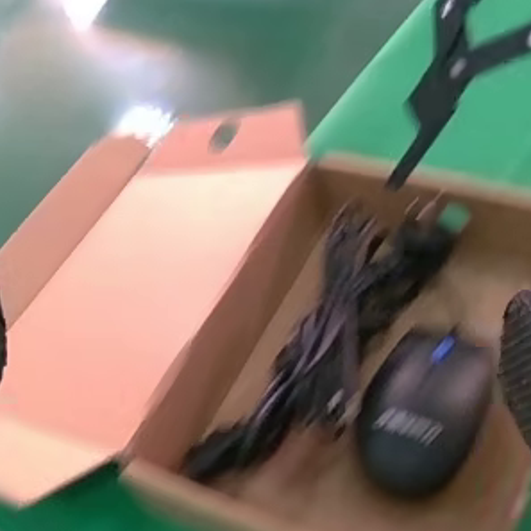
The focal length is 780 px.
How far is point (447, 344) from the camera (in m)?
0.401
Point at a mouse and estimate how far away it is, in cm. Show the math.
Location: (428, 394)
Endpoints: (384, 488), (459, 337)
Apparent size = √((459 − 384)² + (488 − 337)²) = 169 px
Real size ≈ 8.6 cm
Depth = focal length × real size ÷ apparent size = 780 × 8.6 ÷ 169 = 39.7 cm
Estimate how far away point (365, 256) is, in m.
0.483
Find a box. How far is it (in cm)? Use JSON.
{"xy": [154, 270], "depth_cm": 52.1}
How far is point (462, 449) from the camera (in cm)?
38.1
